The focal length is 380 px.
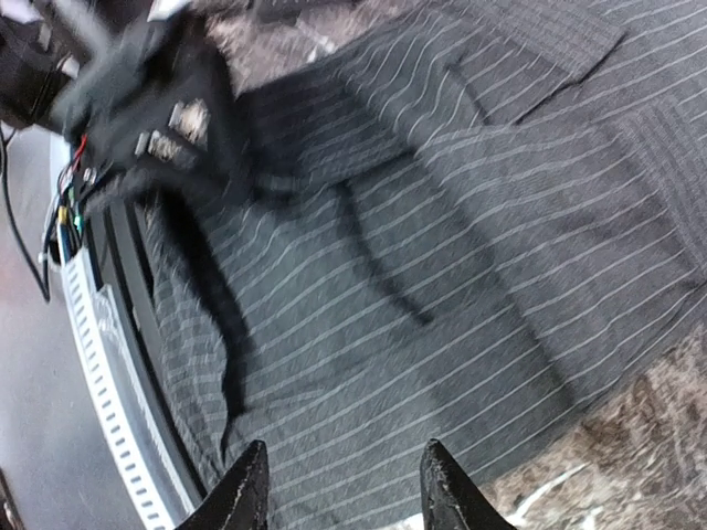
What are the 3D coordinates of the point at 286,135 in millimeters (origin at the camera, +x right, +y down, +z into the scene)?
(-35, -79, 219)

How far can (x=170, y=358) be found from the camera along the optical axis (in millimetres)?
234

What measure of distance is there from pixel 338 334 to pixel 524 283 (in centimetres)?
9.5

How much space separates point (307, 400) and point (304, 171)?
0.422ft

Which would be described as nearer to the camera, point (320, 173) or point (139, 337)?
point (320, 173)

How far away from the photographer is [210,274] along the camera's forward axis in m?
0.228

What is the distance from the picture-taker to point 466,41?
0.200 meters

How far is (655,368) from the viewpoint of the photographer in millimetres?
142

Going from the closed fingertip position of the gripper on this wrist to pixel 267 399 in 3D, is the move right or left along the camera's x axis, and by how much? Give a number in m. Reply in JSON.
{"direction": "left", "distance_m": 0.044}

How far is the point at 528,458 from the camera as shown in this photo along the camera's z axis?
0.151 meters

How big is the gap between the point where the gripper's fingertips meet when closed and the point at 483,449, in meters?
0.099

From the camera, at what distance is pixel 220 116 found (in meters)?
0.153

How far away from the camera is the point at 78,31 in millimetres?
116

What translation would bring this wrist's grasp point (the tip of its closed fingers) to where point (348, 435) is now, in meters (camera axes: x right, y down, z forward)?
(0.002, 0.039, 0.096)

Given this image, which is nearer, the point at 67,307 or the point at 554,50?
the point at 554,50

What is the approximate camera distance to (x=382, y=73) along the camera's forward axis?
0.209m

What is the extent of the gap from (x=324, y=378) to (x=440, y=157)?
127 millimetres

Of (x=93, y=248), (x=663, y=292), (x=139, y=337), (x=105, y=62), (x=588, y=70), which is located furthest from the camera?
(x=93, y=248)

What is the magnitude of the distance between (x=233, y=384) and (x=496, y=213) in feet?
0.565

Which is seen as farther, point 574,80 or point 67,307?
point 67,307

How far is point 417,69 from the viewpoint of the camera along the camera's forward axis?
0.201 m

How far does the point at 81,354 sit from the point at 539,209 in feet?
1.166

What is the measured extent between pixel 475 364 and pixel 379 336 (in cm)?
4.9

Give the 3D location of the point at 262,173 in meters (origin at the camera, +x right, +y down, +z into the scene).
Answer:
(-0.048, -0.055, 0.218)

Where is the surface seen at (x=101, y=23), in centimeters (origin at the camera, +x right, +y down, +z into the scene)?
(-10.5, -10.5, 11.7)

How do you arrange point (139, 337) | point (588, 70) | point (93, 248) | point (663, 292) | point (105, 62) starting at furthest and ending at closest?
point (93, 248), point (139, 337), point (588, 70), point (663, 292), point (105, 62)

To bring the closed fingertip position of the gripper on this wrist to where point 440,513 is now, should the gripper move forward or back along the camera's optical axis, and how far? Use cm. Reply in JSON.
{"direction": "back", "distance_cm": 2.2}
